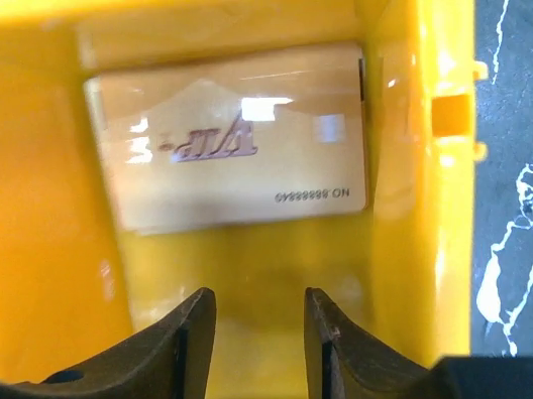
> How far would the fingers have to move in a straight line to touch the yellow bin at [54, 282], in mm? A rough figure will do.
63
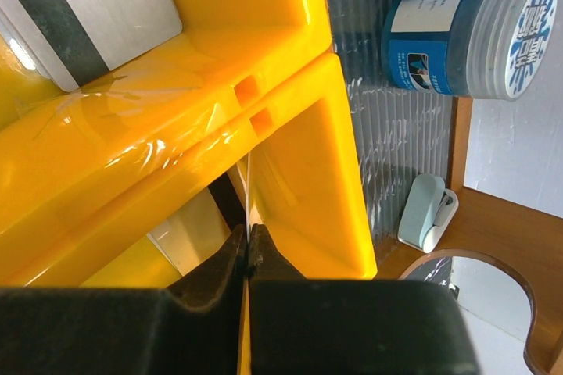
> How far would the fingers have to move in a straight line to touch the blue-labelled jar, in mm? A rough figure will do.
146
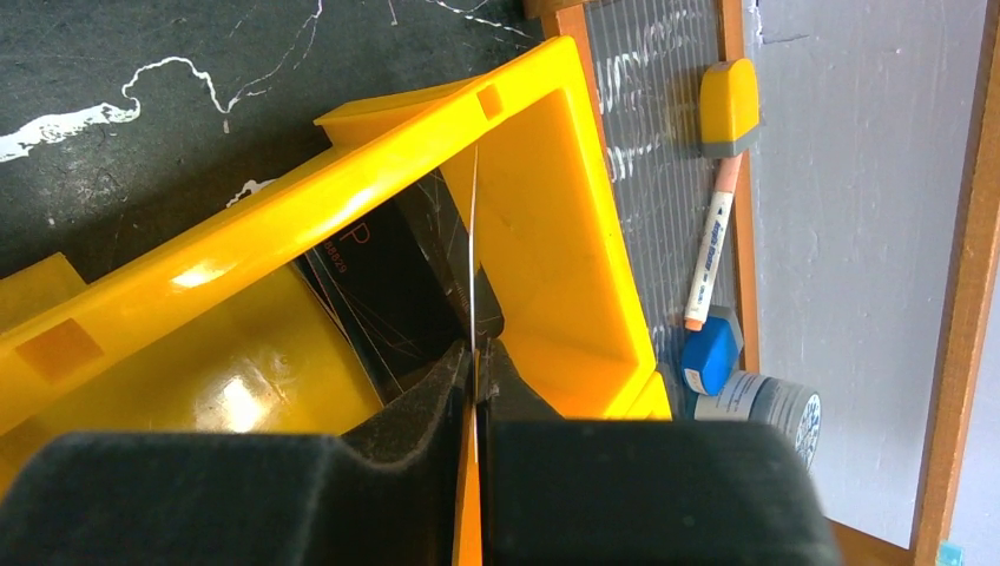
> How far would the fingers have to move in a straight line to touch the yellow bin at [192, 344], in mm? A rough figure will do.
80
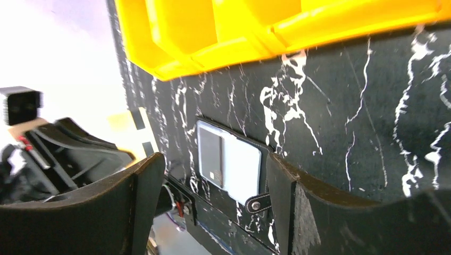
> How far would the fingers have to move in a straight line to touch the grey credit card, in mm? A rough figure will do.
191
